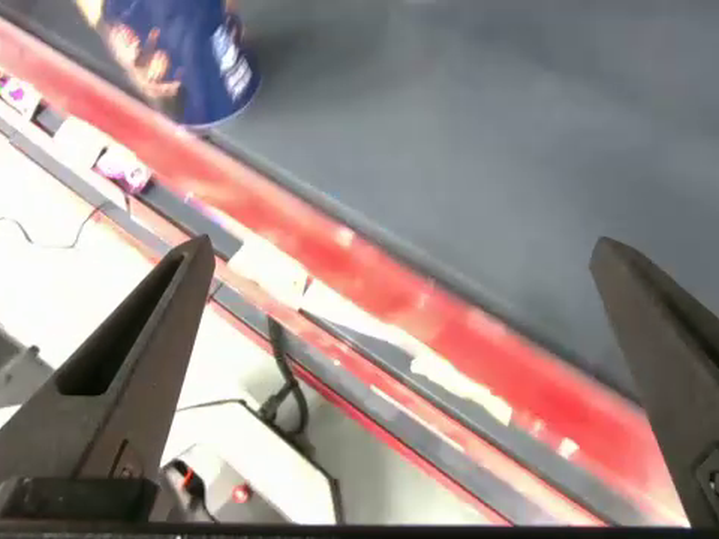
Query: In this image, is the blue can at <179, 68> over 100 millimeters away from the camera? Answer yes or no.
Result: Yes
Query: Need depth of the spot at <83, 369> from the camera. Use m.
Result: About 0.082 meters from the camera.
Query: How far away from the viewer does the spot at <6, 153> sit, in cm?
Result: Roughly 157.9 centimeters.
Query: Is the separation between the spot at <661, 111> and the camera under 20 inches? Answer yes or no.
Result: Yes
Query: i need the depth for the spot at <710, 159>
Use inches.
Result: The depth is 9.2 inches.
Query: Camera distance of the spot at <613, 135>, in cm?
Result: Roughly 24.5 centimeters from the viewpoint.
